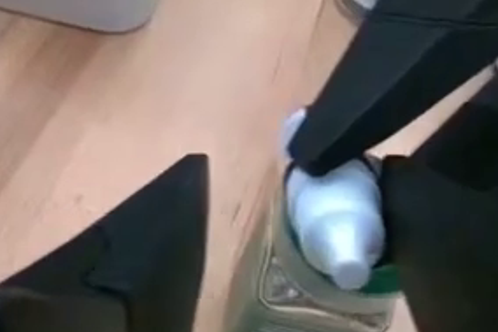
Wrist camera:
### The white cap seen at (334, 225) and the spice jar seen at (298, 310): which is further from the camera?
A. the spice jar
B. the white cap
A

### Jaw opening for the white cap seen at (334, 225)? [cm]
1.5 cm.

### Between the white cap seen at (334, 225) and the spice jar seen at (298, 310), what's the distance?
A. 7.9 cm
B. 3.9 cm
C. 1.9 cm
A

